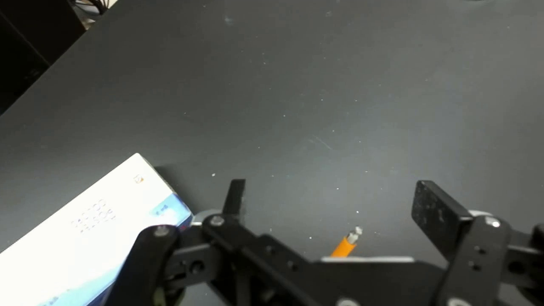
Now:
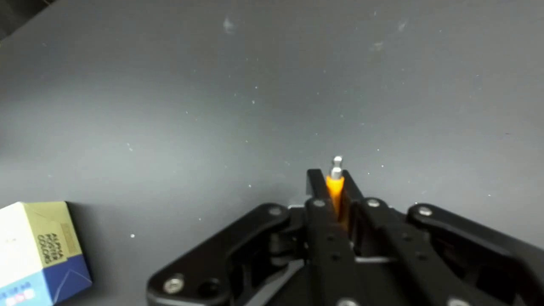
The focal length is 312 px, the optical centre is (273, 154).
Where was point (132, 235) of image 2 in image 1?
[213, 175]
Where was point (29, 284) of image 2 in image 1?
[166, 206]
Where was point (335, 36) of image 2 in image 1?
[301, 15]
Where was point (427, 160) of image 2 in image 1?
[385, 71]
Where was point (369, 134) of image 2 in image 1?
[346, 66]
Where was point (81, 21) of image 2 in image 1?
[115, 42]
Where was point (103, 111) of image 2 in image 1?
[157, 97]
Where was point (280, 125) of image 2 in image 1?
[288, 74]
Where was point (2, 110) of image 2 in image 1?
[69, 118]
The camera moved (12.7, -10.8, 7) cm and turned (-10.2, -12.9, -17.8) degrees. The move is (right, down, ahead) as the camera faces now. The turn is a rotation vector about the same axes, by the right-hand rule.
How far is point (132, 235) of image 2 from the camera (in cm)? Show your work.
Match in image 1: (213, 175)
Lens distortion: small
Without the rotation = (213, 175) rotated by (10.2, 12.9, 17.8) degrees = (288, 112)
Disparity in x = 288 − 132 = 156 px
Pixels from centre = 288 − 273 = 15 px
Depth = (focal length × move right − pixels from centre × move ahead) / disparity = (312 × 12.7 − 15 × 7) / 156 = (3962.4 − 105) / 156 = 3857.4 / 156 = 24.7 cm
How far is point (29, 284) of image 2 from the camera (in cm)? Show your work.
Match in image 1: (166, 206)
Lens distortion: small
Without the rotation = (166, 206) rotated by (10.2, 12.9, 17.8) degrees = (238, 127)
Disparity in x = 238 − 29 = 209 px
Pixels from centre = 238 − 273 = -35 px
Depth = (focal length × move right − pixels from centre × move ahead) / disparity = (312 × 12.7 − (-35) × 7) / 209 = (3962.4 − (-245)) / 209 = 4207.4 / 209 = 20.1 cm
